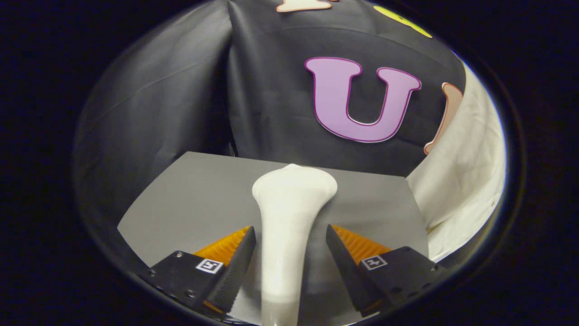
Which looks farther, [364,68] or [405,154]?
[405,154]

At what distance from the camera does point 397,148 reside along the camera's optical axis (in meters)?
0.427

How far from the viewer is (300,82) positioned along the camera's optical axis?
0.374m

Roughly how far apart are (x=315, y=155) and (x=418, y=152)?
0.404 m

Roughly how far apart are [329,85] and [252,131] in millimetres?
320

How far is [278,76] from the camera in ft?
1.205

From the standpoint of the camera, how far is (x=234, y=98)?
409 mm

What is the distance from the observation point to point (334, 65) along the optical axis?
306mm

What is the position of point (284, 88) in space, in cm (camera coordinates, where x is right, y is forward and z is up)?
(-2.7, 39.8, 28.4)

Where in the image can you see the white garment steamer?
(289,217)

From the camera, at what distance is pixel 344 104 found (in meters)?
0.394

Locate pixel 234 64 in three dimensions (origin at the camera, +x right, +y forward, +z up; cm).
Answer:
(-18.4, 32.0, 37.2)

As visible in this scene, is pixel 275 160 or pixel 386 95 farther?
pixel 275 160

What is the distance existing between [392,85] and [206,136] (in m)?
0.614

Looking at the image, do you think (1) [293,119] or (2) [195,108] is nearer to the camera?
(2) [195,108]

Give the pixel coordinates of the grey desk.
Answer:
(190, 199)

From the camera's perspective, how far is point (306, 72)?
34.7 centimetres

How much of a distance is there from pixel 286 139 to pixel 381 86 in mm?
387

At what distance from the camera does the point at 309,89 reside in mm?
387
